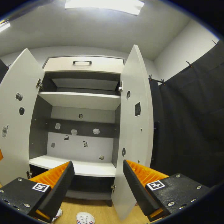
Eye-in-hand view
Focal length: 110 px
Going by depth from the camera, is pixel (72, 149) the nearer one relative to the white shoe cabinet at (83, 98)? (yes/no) no
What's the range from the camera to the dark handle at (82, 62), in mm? around 563 mm
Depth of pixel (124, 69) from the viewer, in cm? around 49.8 cm
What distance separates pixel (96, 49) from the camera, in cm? around 192.9 cm
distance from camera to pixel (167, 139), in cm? around 97.5 cm
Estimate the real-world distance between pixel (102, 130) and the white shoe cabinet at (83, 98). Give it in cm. around 31.9 cm
